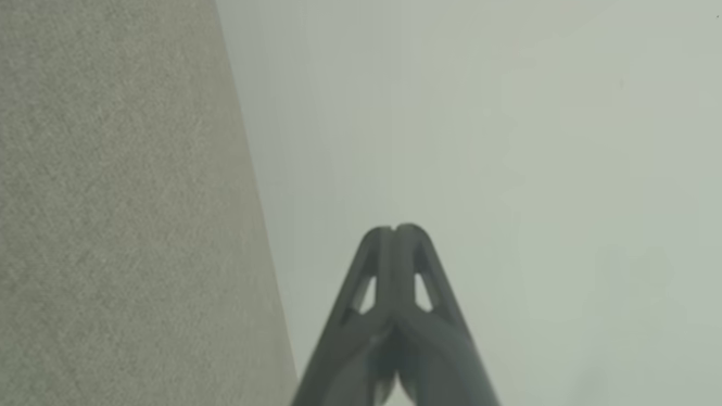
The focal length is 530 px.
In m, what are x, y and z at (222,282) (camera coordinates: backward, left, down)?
(-0.345, 0.087, 0.050)

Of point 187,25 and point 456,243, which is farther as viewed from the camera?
point 456,243

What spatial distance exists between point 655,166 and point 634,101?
100mm

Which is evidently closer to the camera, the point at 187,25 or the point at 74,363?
the point at 74,363

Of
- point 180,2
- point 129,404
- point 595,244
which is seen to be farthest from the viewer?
point 595,244

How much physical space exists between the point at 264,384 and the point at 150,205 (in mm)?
213

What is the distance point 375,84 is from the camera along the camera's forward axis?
0.616 metres

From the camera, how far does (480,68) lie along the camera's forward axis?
0.590 metres

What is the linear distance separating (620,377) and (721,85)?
1.724 feet

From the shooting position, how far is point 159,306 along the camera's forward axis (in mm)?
269

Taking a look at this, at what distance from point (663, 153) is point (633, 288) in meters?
0.229

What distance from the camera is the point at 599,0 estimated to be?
0.533 meters

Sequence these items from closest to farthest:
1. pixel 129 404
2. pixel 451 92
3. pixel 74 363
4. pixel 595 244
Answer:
pixel 74 363
pixel 129 404
pixel 451 92
pixel 595 244

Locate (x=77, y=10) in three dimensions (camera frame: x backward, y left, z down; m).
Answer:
(-0.212, 0.108, -0.074)

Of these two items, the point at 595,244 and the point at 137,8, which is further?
the point at 595,244

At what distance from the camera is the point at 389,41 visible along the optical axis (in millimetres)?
586

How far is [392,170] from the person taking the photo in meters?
0.678

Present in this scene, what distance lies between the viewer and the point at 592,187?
66.2 centimetres

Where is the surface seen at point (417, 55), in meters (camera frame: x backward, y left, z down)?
(-0.590, -0.063, -0.165)

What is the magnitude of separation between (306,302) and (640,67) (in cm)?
56.6

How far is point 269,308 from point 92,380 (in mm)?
220

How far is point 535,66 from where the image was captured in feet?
1.906

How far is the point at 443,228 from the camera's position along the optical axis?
72.0 cm
